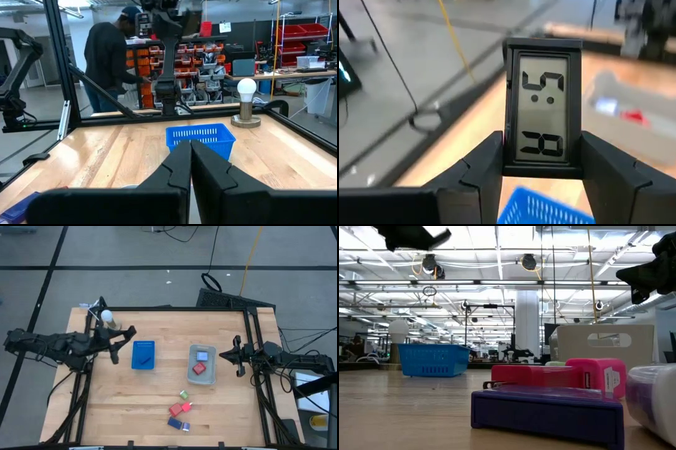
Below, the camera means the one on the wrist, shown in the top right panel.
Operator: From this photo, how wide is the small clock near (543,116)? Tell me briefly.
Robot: About 1.3 inches, judging by the image.
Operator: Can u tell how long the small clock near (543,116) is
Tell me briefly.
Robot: About 2.4 inches.
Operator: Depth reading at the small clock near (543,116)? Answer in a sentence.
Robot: It's about 4.0 inches away.
